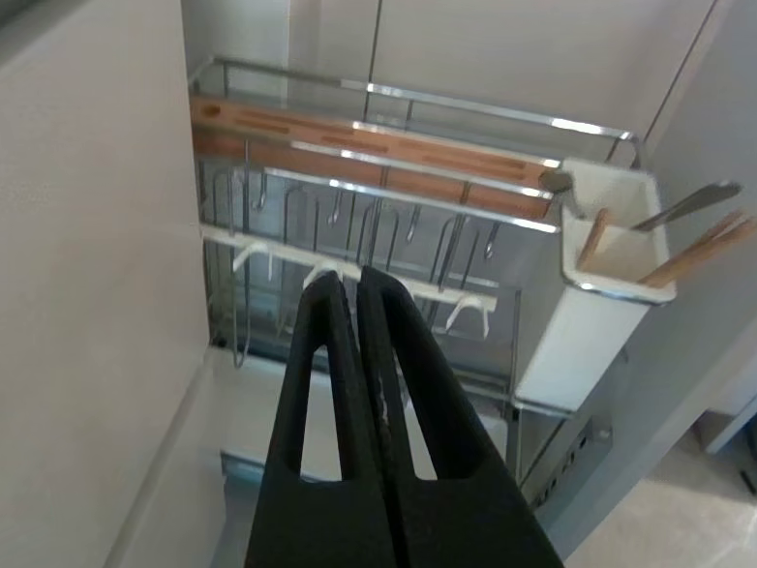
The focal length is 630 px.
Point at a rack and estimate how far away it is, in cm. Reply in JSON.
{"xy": [394, 198], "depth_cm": 57.9}
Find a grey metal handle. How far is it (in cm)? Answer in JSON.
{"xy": [686, 203], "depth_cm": 45.5}
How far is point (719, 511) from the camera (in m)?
0.98
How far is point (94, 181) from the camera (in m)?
0.30
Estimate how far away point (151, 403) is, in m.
0.46
